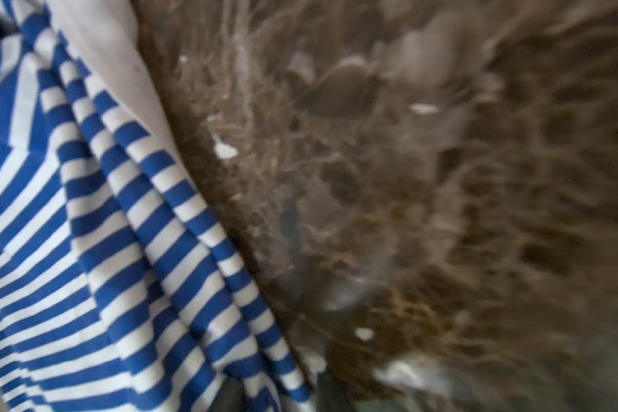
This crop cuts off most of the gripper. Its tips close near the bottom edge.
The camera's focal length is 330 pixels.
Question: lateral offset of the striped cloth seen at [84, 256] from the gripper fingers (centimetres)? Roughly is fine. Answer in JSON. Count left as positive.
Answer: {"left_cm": 5}

